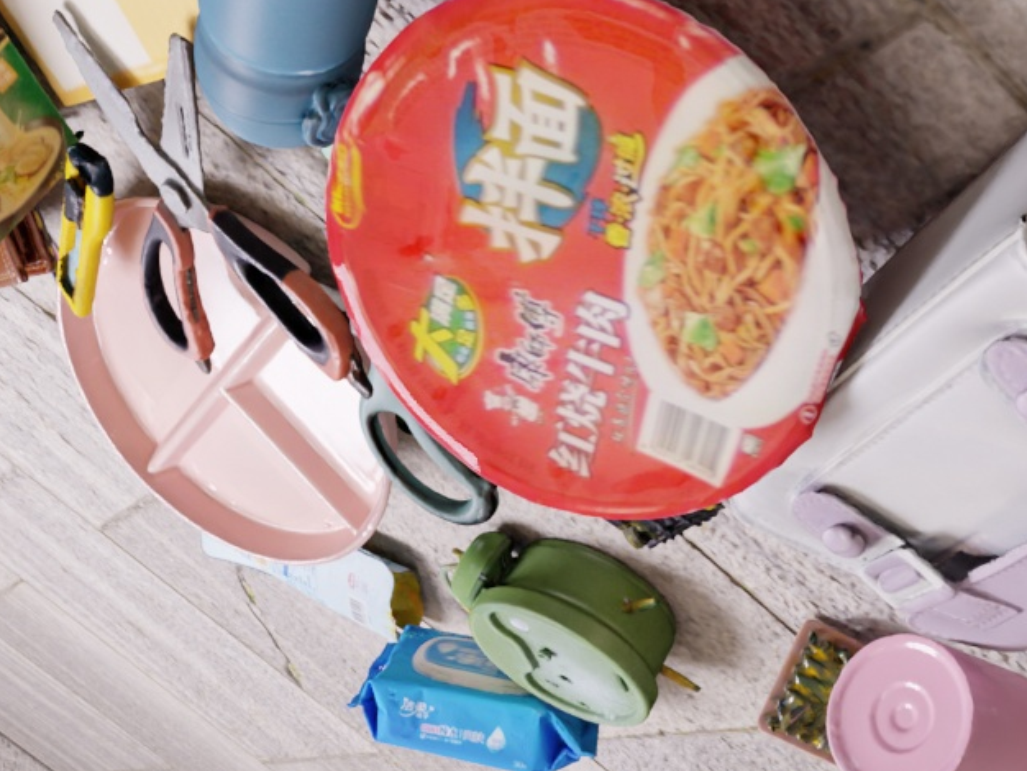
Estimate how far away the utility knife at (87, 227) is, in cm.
75.8
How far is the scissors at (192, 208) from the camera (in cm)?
70.1
